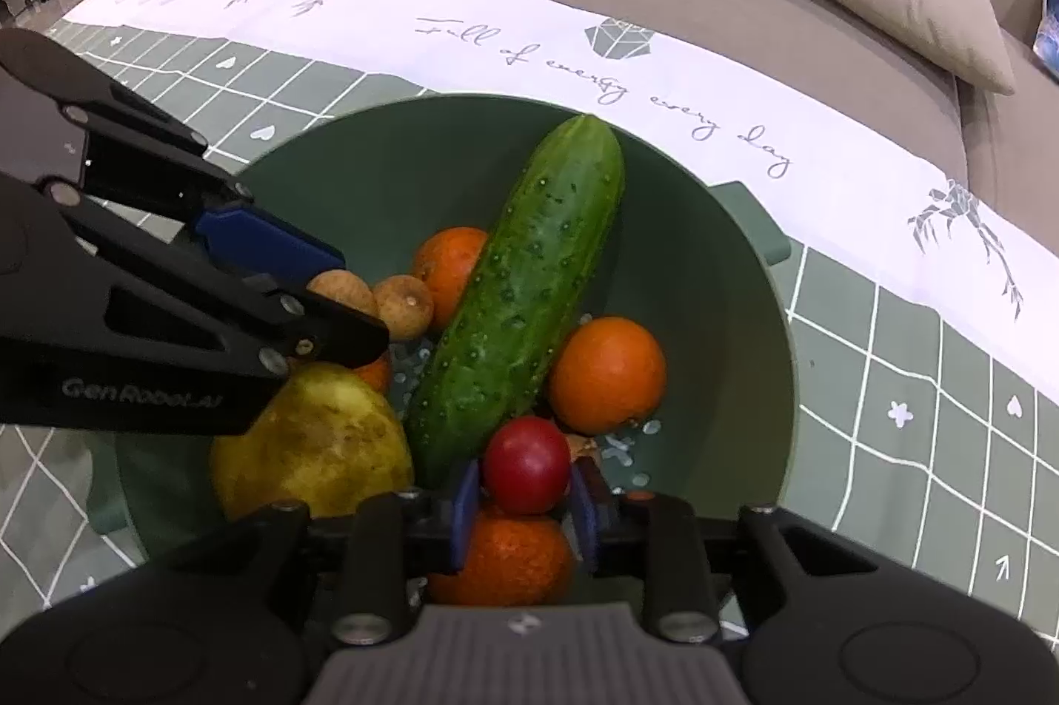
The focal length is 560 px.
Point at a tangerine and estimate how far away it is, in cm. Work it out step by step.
Pixel: (609, 368)
Endpoints: (548, 395), (663, 352)
Size in pixels = √((663 - 548)² + (395 - 352)²) = 123 px
Physical size ≈ 4.3 cm
Distance = focal length · physical size / size in pixels = 560 · 4.3 / 123 = 19.6 cm
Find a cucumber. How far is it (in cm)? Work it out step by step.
Pixel: (486, 371)
Endpoints: (469, 282), (569, 330)
Size in pixels = √((569 - 469)² + (330 - 282)²) = 111 px
Physical size ≈ 3.6 cm
Distance = focal length · physical size / size in pixels = 560 · 3.6 / 111 = 18.2 cm
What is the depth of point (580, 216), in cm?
17.0
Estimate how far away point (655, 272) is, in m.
0.198
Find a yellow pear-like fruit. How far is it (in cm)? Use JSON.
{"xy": [325, 445], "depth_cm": 13.1}
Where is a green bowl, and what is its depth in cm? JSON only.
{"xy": [370, 181], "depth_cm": 20.1}
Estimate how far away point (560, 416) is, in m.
0.193
